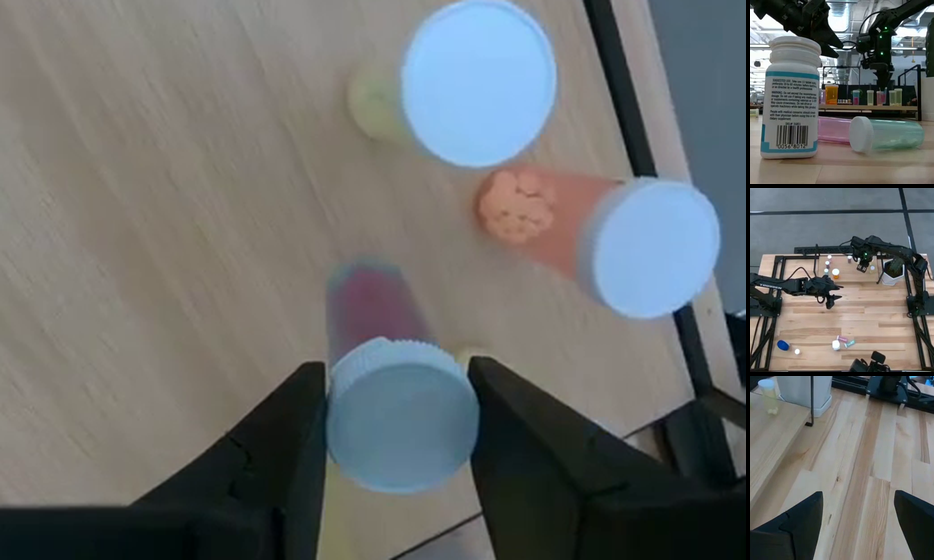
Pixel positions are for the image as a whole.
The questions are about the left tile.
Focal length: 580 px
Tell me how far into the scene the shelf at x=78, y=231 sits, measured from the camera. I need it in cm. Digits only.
14.2
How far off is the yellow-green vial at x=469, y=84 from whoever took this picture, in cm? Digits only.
9.3
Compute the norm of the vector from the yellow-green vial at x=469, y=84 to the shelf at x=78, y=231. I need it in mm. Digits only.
104
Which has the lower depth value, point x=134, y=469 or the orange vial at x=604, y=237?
orange vial at x=604, y=237
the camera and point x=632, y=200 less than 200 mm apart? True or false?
True.
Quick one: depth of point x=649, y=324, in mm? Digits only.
191
